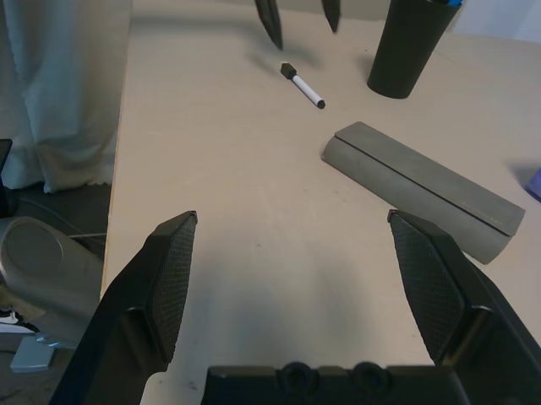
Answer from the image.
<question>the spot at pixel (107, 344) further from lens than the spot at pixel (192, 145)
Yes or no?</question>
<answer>No.</answer>
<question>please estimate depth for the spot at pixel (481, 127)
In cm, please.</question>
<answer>The camera is 43.1 cm from the spot at pixel (481, 127).</answer>
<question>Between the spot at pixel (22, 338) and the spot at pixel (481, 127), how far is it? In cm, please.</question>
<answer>My estimate is 112.7 cm.</answer>
